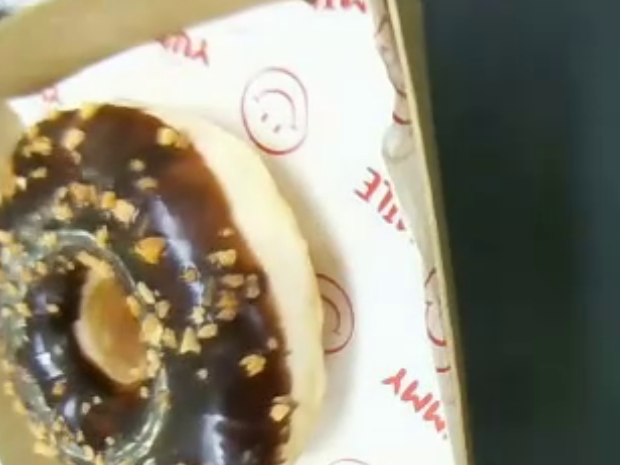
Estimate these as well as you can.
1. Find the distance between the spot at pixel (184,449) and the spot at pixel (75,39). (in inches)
3.5 inches or so.
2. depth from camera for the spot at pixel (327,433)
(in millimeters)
The depth is 153 millimeters.
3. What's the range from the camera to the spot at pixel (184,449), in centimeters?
Roughly 13.0 centimeters.
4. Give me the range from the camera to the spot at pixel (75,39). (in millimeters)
Roughly 153 millimeters.
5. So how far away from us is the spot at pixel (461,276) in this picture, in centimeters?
Around 24.5 centimeters.
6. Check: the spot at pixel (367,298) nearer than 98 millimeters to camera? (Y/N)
N
